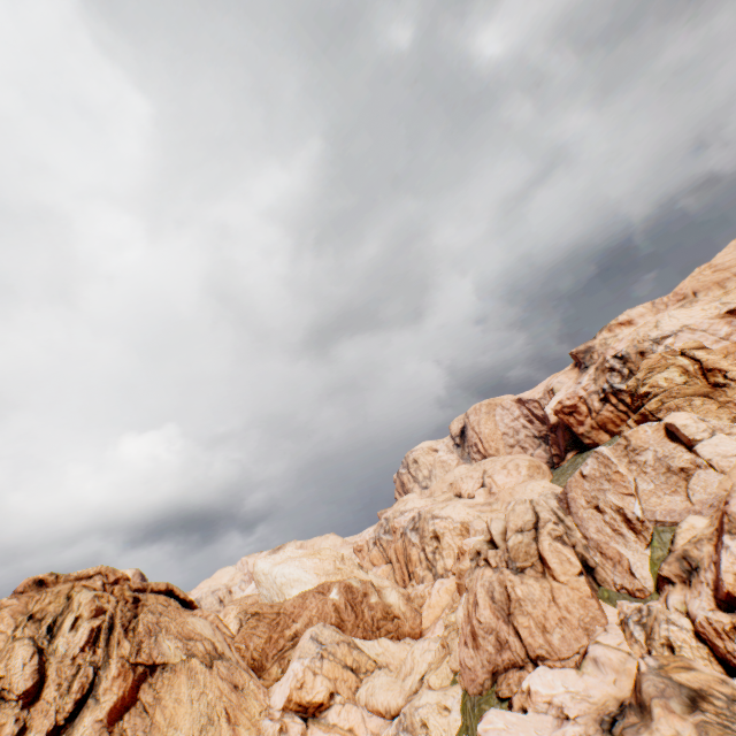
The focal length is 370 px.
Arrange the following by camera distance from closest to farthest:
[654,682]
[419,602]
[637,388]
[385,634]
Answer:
[654,682] < [637,388] < [385,634] < [419,602]

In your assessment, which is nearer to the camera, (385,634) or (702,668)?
(702,668)

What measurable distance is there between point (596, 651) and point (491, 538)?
1188 cm

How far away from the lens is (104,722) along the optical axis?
2817 cm

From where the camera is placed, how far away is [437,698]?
2711cm

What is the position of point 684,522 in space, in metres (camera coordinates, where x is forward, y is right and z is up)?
(21.38, 18.40, -8.98)

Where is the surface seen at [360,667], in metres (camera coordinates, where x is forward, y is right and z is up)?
(39.75, -0.81, -32.36)

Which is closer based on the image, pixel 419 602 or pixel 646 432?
pixel 646 432

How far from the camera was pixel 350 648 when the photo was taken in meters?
41.2

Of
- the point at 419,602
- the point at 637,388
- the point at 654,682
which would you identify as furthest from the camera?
the point at 419,602

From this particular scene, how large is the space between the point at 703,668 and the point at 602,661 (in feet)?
14.5

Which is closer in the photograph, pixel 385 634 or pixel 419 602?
pixel 385 634

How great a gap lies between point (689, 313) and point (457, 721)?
74951 millimetres

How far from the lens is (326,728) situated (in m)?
33.6

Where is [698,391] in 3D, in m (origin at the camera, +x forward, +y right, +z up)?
(26.06, 23.42, -1.67)

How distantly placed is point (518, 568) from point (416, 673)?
1773 cm

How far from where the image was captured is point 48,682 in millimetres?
28703

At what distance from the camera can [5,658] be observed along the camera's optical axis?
28.5 meters

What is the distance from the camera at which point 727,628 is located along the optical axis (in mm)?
15781

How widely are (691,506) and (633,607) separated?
699cm

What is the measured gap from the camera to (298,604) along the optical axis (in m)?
47.5

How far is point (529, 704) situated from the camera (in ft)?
65.5

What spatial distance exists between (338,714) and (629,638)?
1144 inches
